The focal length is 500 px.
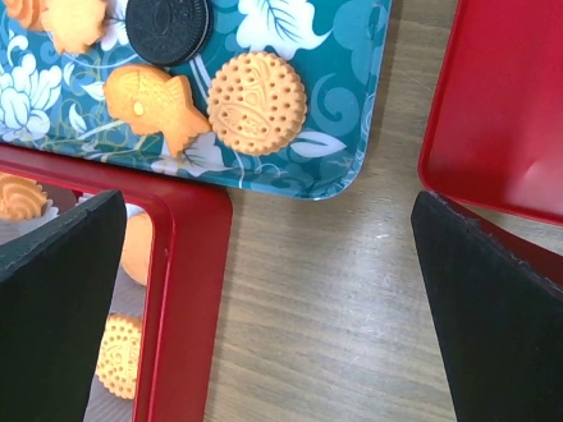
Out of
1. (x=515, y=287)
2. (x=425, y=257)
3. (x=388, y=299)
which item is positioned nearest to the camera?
(x=515, y=287)

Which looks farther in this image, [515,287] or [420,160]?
[420,160]

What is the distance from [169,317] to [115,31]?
0.16 m

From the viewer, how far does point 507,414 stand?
0.10 meters

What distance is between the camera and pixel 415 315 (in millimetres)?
230

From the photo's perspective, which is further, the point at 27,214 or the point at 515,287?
the point at 27,214

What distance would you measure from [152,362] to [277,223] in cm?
8.7

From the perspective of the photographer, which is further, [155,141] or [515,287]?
[155,141]

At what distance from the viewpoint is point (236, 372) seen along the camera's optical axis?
10.51 inches

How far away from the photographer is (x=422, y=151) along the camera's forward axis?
0.22m

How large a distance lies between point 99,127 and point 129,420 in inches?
6.41

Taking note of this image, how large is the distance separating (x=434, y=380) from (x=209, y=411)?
12.3 cm

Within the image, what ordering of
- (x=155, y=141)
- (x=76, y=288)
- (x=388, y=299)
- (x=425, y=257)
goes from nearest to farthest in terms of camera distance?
(x=76, y=288)
(x=425, y=257)
(x=388, y=299)
(x=155, y=141)

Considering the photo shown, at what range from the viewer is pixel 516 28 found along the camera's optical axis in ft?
0.66

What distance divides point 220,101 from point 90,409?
184mm

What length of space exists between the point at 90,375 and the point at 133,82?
0.518ft

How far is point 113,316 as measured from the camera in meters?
0.27

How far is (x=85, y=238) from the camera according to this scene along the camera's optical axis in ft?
0.41

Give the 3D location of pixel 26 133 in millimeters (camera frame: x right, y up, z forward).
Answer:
(-153, 46, 293)

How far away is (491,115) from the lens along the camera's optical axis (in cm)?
20.8

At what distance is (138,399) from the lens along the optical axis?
0.713 feet

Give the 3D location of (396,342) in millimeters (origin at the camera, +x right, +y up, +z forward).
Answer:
(53, -61, 235)

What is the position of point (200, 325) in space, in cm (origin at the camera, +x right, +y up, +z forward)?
(-4.0, -5.7, 24.8)
